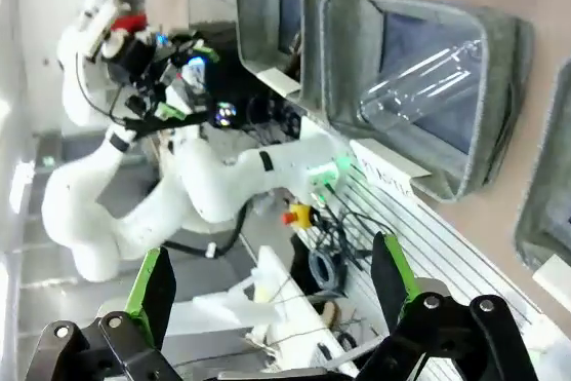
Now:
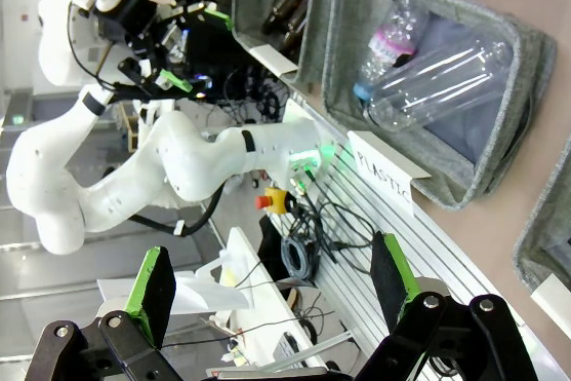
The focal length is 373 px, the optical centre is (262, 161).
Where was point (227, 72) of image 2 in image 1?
[248, 98]
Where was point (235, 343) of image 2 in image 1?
[272, 359]
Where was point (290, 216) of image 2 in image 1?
[316, 229]
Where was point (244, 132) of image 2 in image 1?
[262, 153]
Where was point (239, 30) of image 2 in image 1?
[246, 57]
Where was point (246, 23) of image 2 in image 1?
[252, 50]
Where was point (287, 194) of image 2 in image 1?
[310, 208]
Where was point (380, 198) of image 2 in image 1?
[397, 203]
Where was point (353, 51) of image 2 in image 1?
[348, 65]
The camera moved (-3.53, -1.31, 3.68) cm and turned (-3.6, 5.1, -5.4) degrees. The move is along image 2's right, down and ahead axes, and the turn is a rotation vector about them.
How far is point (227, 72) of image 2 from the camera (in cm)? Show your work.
Same point in image 1: (248, 98)
Lens distortion: small
Without the rotation = (248, 98) rotated by (3.6, -5.1, 5.4) degrees = (221, 70)
Disparity in x = 221 - 227 = -6 px, too small to triangulate
Depth by eye ≈ 264.8 cm
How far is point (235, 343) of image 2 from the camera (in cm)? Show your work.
Same point in image 1: (272, 359)
Lens distortion: too large to triangulate
Depth by eye ≈ 122.0 cm
